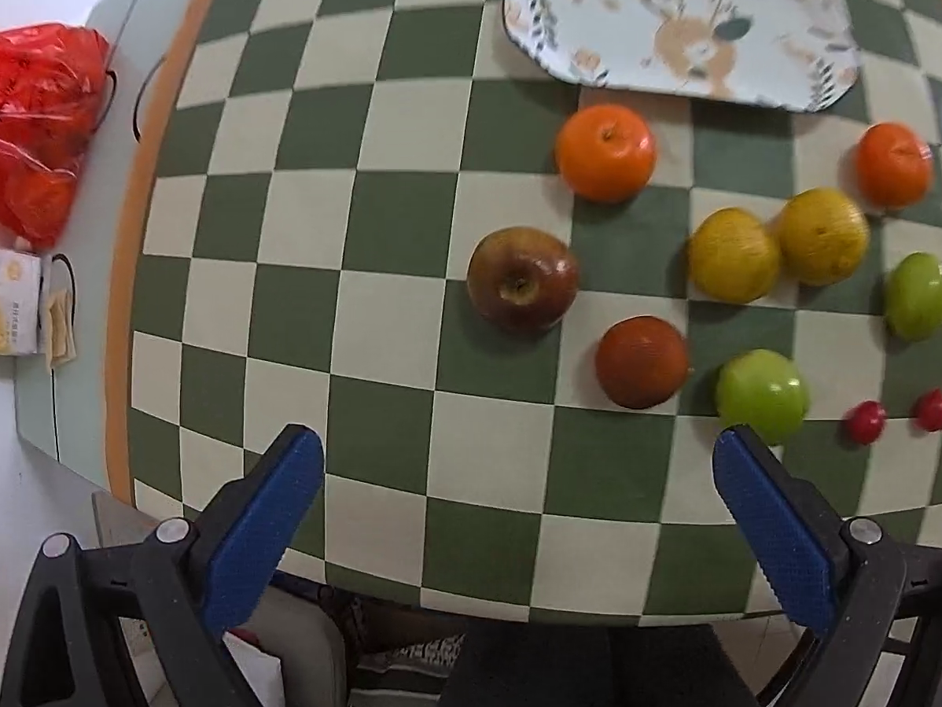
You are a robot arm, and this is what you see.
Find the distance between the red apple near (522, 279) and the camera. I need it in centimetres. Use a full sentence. Seen from the camera, the red apple near (522, 279) lies at a depth of 25.4 cm.
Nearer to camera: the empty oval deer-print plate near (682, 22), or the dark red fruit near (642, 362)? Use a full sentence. Measured from the camera, the closer of the empty oval deer-print plate near (682, 22) and the dark red fruit near (642, 362) is the dark red fruit.
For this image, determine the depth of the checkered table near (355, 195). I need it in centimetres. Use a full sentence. The distance between the lens and the checkered table near (355, 195) is 31.9 cm.
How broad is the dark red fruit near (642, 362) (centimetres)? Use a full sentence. To fit around the dark red fruit near (642, 362), the fingers should spread 5.2 cm.
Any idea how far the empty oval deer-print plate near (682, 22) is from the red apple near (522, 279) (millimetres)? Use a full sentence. The empty oval deer-print plate near (682, 22) and the red apple near (522, 279) are 223 mm apart.
